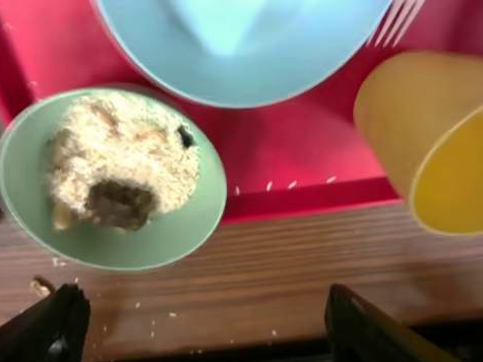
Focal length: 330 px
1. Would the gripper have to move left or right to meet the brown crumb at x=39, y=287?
Left
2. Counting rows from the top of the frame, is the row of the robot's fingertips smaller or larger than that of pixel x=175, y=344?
Smaller
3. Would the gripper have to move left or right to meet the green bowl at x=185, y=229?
Left
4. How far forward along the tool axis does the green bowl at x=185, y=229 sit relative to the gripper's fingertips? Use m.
0.102 m
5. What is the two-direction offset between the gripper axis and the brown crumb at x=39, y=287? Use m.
Left: 0.145 m, then down: 0.132 m
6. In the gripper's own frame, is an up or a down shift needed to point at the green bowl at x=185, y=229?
Down
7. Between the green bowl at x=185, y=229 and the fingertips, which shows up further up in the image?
The green bowl at x=185, y=229
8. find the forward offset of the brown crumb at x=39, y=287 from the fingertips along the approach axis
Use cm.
14.4 cm
